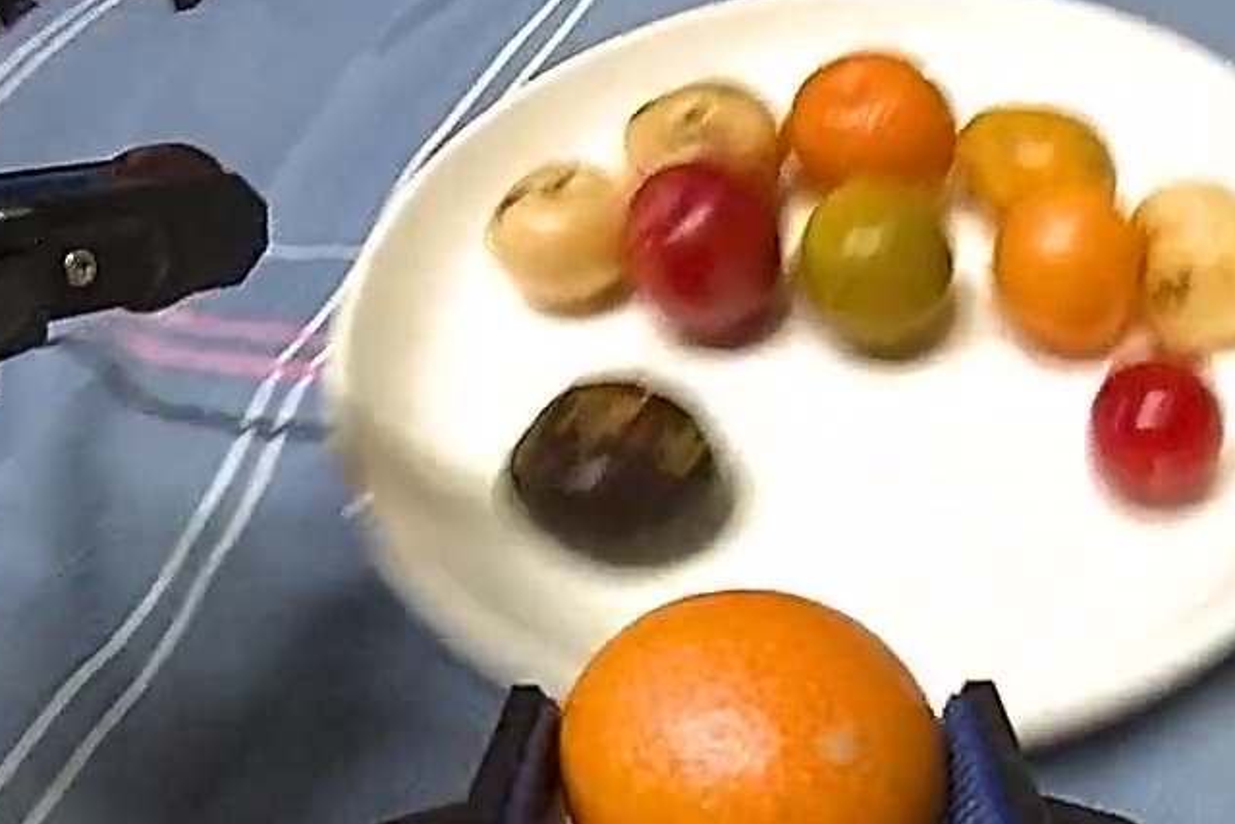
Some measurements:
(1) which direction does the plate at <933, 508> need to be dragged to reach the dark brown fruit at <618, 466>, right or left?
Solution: left
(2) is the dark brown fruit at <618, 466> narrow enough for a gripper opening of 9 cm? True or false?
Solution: true
